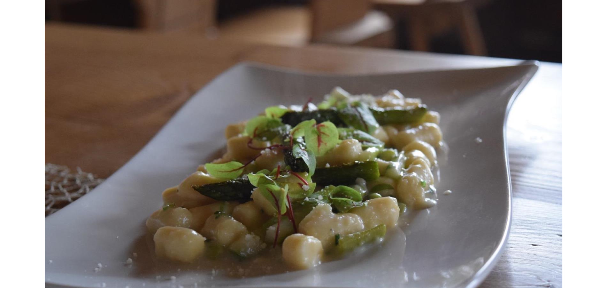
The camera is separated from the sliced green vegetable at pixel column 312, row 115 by 0.520 m.
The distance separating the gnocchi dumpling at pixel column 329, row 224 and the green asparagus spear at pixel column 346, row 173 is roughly 0.048 m.
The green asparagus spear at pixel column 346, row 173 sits 0.453 m from the camera.
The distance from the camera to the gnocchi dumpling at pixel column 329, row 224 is 0.413 m.
